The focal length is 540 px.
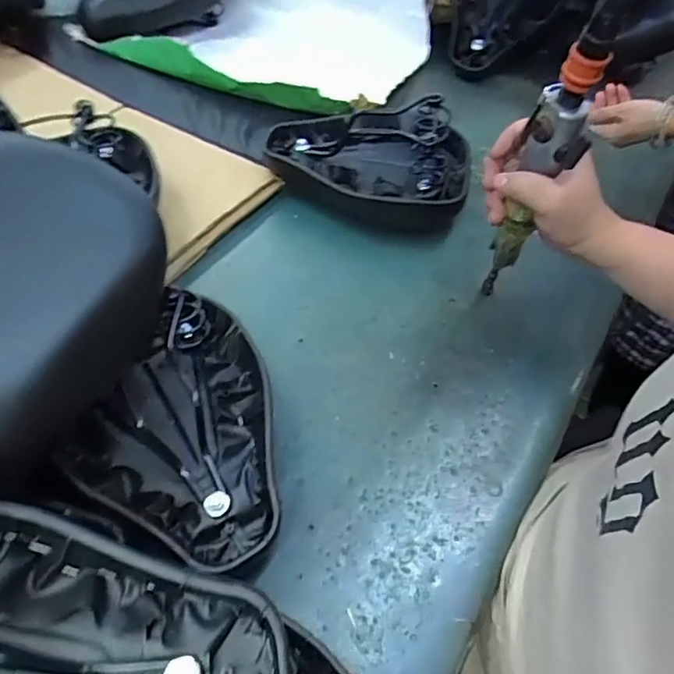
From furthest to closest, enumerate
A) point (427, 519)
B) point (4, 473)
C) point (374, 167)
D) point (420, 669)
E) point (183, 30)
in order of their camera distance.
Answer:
point (183, 30)
point (374, 167)
point (427, 519)
point (420, 669)
point (4, 473)

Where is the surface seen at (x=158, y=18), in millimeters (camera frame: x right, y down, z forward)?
(-316, -565, 965)

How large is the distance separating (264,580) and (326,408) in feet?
0.556

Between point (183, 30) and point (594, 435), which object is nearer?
point (594, 435)

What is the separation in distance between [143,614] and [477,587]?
0.286 meters

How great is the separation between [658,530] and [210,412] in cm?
35.9

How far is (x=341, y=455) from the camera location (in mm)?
510

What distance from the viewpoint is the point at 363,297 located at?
2.099 feet

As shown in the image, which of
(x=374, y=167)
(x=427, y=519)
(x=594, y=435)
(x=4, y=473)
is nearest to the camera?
(x=4, y=473)

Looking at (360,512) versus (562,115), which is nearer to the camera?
(562,115)

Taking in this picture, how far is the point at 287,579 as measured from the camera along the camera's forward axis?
442 millimetres

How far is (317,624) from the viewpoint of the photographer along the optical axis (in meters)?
0.425

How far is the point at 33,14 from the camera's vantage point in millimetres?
901

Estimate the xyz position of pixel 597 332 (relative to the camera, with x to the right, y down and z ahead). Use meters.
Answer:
(0.288, -0.005, 0.599)

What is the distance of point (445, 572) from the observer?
0.451 metres

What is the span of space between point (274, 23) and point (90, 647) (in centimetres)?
107.5

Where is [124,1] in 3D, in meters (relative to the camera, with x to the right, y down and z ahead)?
(-0.367, -0.581, 0.940)

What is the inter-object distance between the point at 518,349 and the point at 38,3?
3.027ft

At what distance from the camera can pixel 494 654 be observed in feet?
1.476

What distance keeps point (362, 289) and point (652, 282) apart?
29.9cm

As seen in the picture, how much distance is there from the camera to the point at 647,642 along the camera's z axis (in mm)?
201

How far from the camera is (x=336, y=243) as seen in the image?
69.6cm

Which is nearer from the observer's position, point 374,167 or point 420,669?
point 420,669
